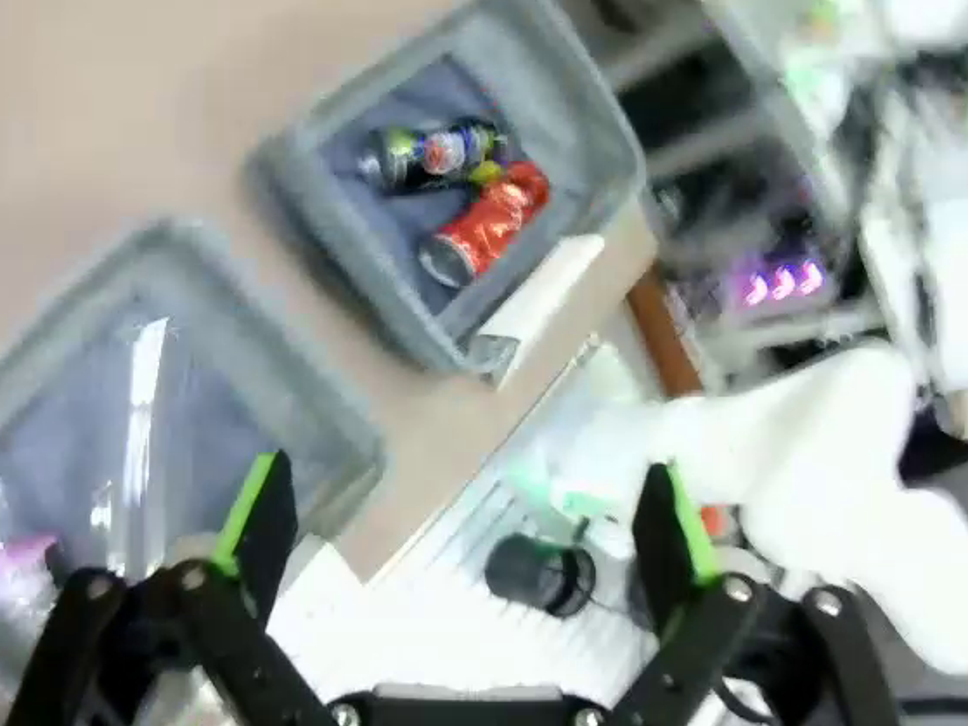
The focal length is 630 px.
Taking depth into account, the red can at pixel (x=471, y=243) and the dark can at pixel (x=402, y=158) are nine centimetres apart.
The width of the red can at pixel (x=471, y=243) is four centimetres.
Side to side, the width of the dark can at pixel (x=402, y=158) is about four centimetres.
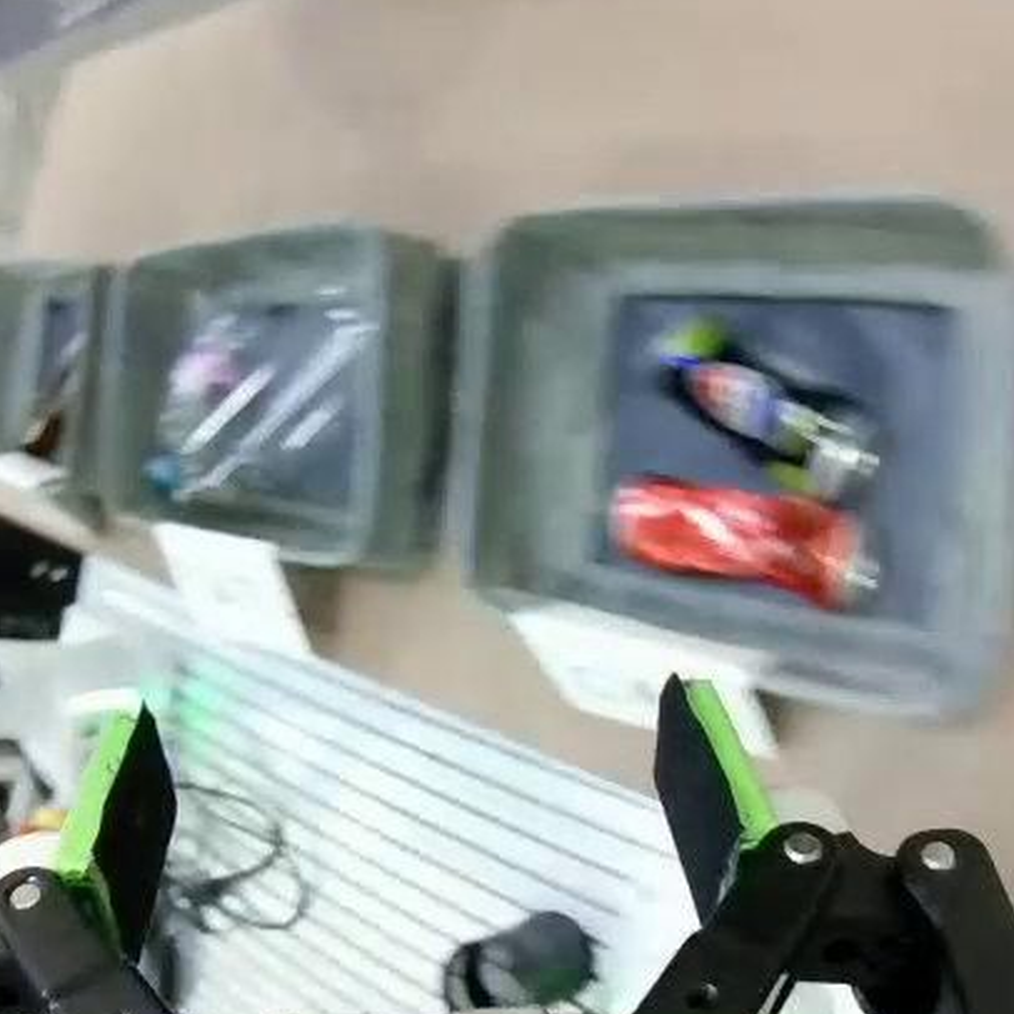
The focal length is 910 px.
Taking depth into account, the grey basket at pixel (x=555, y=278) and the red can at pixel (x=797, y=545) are twenty-two centimetres apart.
